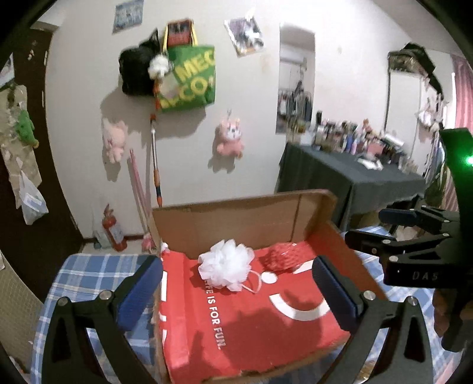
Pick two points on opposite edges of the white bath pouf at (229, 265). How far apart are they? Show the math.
Actual size ≈ 9.0 cm
Edges: (228, 289), (231, 239)
Apparent size = sqrt((231 - 228)^2 + (289 - 239)^2) = 50 px
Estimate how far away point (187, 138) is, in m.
1.09
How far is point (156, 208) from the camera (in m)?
0.29
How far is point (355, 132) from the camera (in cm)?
113.9
